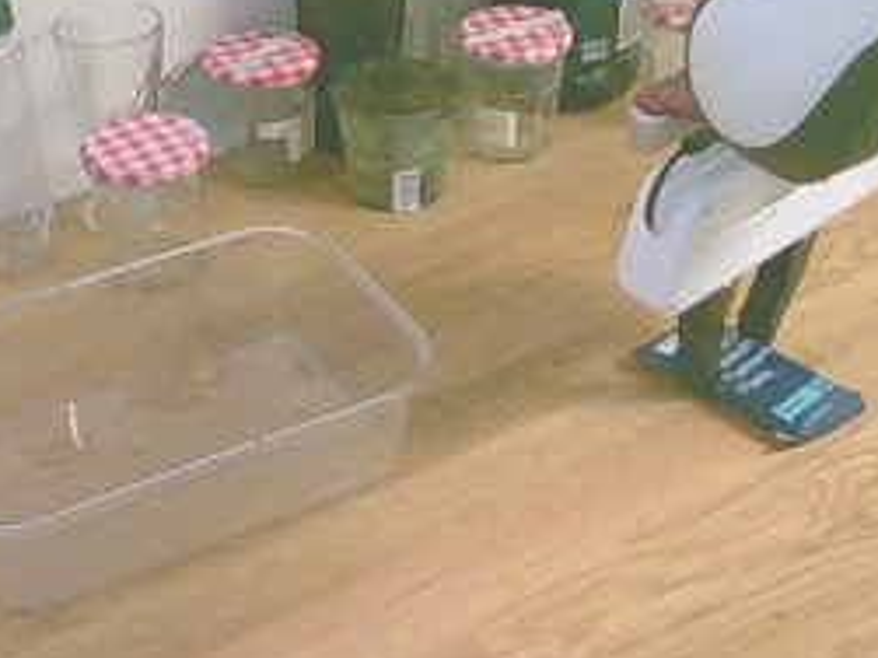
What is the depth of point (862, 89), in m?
0.49
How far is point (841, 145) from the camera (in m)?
0.51
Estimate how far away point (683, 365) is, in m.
0.78
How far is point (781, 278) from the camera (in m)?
0.77
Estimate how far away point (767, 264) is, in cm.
77.3
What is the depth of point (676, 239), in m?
0.66
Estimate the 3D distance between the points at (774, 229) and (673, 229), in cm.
8.4
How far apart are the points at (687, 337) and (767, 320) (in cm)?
6.0
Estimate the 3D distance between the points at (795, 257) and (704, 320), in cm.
6.6
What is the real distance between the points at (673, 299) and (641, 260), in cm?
2.5
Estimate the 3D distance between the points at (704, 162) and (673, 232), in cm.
3.7
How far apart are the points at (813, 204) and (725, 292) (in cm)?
6.4
